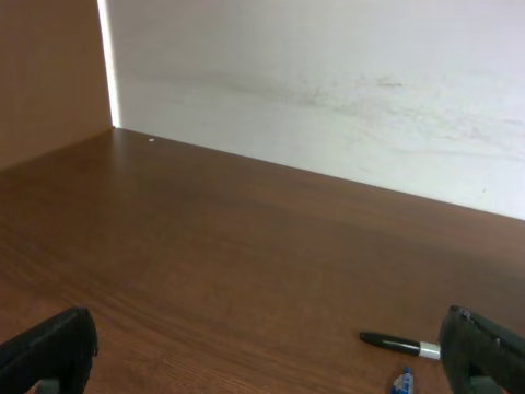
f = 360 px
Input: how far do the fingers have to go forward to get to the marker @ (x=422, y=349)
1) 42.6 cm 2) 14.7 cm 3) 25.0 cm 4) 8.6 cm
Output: 2)
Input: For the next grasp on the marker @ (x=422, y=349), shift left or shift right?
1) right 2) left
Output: 1)
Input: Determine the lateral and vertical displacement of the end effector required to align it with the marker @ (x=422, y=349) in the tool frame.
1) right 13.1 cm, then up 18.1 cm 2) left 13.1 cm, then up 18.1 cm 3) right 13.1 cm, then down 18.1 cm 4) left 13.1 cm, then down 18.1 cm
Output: 3)
